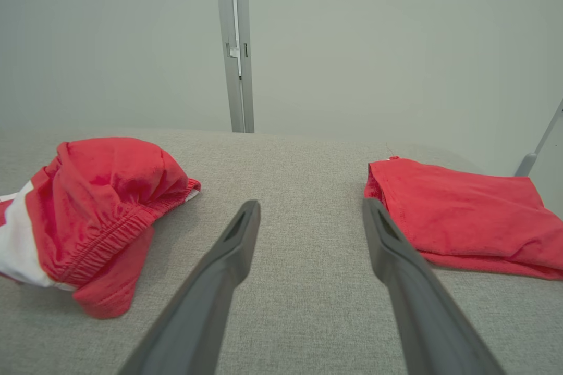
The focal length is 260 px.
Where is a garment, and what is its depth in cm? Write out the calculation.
Location: (99, 208)
Endpoints: (37, 285), (126, 137)
Size in pixels = √((126 − 37)² + (285 − 137)²) = 173 px
Physical size ≈ 12.9 cm
Depth = focal length × physical size ÷ size in pixels = 260 × 12.9 ÷ 173 = 19.4 cm
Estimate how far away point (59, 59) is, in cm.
74.4
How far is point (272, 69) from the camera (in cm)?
76.1
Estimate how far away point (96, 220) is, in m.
0.180
